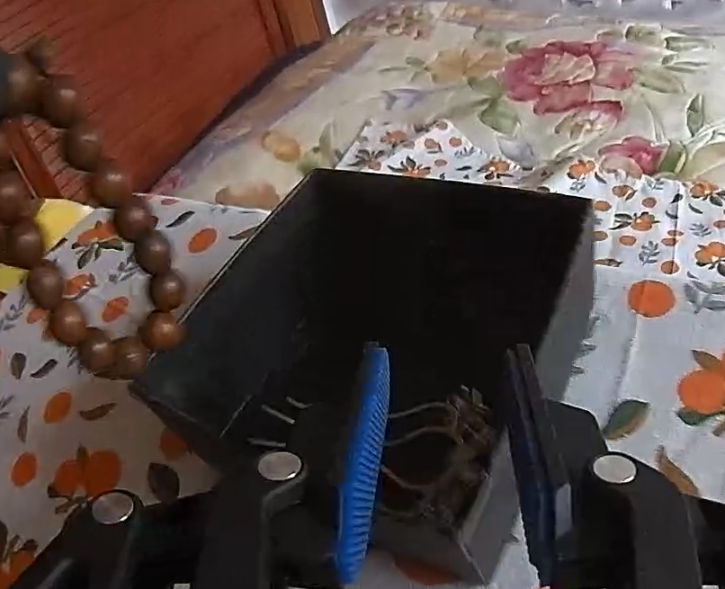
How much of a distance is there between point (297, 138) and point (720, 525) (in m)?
0.897

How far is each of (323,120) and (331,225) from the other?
734mm

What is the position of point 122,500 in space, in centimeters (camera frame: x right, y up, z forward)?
(-3.7, -3.2, 7.5)

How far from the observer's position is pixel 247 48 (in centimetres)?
116.6

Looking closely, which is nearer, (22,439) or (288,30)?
(22,439)

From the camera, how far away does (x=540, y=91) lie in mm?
899

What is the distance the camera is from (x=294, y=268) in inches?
9.60

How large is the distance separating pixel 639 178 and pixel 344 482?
0.712m

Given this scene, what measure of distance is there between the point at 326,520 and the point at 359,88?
3.355 ft

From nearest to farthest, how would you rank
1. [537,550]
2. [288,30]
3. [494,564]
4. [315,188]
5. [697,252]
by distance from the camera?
[537,550]
[494,564]
[315,188]
[697,252]
[288,30]

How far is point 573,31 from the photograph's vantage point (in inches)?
40.93

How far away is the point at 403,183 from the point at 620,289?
0.103 meters

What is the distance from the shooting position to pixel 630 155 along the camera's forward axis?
27.83 inches

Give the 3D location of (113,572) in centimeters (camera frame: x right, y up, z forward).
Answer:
(-3.4, -3.8, 6.2)

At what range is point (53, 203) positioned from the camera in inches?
23.19

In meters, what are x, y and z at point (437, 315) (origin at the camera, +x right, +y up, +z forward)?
(0.032, -0.009, 0.235)

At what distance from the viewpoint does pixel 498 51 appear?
3.446 feet

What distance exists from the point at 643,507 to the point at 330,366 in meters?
0.180

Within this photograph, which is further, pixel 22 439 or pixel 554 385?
pixel 22 439

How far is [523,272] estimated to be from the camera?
20.8 centimetres

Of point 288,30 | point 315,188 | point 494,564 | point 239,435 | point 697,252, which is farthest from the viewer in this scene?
point 288,30

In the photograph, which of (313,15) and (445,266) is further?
(313,15)

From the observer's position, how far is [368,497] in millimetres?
84
